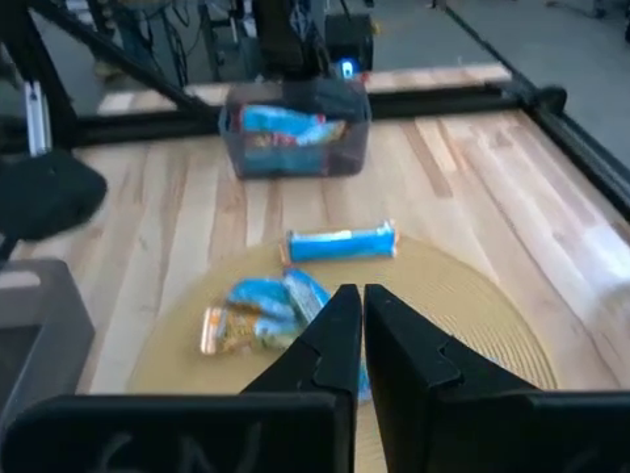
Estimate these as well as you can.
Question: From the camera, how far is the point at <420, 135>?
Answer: 0.645 meters

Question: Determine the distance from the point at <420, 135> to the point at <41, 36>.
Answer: 0.538 meters

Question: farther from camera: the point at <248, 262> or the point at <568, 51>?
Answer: The point at <568, 51>

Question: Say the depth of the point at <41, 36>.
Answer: 0.563 meters

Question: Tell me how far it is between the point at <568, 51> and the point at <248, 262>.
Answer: 3.389 meters

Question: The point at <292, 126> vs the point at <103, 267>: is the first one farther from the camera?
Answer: Yes

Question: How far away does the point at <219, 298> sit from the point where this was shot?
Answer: 0.437 meters

